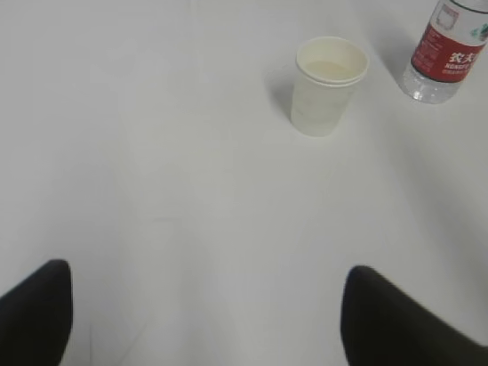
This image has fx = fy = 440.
1. What's the approach distance from the fingertips to the cup? A rough figure will do.
around 0.35 m
2. how much distance between gripper fingers and the red bottle label near (455, 36)
A rough figure will do.
around 0.44 m
3. Lateral shift needed to align the end effector with the cup? A rough figure will do.
0.13 m right
